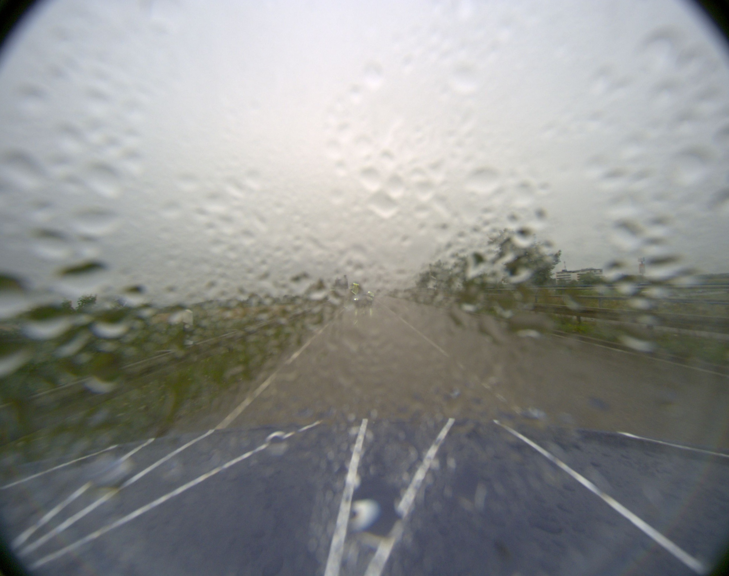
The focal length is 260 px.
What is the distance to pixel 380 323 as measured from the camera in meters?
12.1

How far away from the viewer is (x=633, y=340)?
6.34m

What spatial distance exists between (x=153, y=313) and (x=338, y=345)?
24.4ft

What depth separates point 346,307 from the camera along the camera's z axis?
78.5ft

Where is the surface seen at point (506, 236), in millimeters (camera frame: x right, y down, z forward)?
(11233, -4353, 20497)

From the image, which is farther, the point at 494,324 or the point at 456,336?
the point at 494,324

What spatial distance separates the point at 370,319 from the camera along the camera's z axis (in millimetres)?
13674

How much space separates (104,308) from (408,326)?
420 inches

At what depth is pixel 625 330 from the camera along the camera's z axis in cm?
722

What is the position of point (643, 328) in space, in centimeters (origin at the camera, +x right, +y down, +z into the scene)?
(638, 87, 589)

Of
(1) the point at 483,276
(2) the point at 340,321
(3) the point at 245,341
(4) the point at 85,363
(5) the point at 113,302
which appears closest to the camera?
(3) the point at 245,341

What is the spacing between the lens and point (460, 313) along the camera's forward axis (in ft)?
51.0

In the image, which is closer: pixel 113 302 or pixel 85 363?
pixel 85 363

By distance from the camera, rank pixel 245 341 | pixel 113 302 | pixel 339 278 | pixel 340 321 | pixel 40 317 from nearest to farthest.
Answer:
pixel 245 341 → pixel 40 317 → pixel 113 302 → pixel 340 321 → pixel 339 278

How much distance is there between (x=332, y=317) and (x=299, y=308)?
23.6m

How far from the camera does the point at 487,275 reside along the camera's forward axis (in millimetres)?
29056

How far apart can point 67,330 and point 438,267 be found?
4280cm

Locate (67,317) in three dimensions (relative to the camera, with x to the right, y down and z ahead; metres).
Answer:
(-9.21, 0.82, 7.88)

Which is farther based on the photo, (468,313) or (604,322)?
(468,313)

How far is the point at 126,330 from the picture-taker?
27.9ft

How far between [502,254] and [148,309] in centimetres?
2341

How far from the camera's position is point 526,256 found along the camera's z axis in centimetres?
2203

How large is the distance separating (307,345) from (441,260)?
1644 inches
